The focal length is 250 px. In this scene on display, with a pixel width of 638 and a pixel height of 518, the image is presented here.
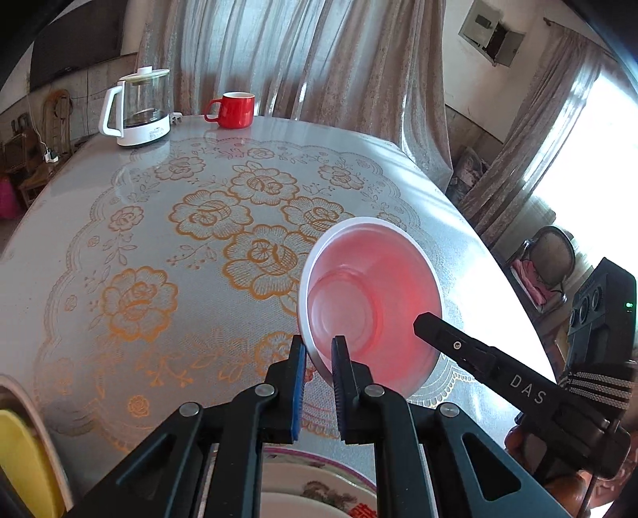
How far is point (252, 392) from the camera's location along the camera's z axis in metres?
0.07

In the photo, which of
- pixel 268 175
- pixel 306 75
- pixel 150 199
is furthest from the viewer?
pixel 306 75

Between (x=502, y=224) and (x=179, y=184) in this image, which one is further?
(x=502, y=224)

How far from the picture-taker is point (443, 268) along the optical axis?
1.181 ft

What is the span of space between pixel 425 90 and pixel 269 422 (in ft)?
6.54

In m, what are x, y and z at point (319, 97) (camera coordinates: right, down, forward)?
(0.020, -1.253, 1.351)

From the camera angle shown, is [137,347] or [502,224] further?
[502,224]

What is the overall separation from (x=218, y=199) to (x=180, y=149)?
0.20m

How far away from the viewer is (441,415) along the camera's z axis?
0.207ft

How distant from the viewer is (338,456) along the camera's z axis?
165 millimetres

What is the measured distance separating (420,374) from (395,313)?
5.4cm

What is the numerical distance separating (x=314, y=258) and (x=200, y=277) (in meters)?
0.16

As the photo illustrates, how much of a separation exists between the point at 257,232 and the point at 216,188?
0.378 feet

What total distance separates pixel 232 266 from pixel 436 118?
1930 mm

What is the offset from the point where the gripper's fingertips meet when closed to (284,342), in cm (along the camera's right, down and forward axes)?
(-3.0, 2.3, 8.8)

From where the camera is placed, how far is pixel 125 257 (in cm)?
21.8

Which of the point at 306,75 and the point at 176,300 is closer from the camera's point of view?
the point at 176,300

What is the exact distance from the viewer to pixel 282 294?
0.820 ft

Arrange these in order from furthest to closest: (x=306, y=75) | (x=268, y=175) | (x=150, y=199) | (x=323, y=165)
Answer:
(x=306, y=75), (x=323, y=165), (x=268, y=175), (x=150, y=199)

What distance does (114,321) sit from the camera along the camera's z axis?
0.17 metres

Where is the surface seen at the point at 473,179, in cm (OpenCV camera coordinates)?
(156.1, -99.3, 192.9)

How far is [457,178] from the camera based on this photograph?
2.08 metres

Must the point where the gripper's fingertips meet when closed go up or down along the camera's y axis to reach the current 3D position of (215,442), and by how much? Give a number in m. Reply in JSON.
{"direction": "down", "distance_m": 0.020}

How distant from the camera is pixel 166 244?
0.808 feet

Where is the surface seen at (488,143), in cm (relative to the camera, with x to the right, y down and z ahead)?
(185.6, -146.3, 186.2)

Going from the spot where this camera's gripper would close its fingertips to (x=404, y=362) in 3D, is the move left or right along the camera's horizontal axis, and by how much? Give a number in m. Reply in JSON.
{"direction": "right", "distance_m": 0.063}

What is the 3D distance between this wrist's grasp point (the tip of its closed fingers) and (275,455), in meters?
0.09
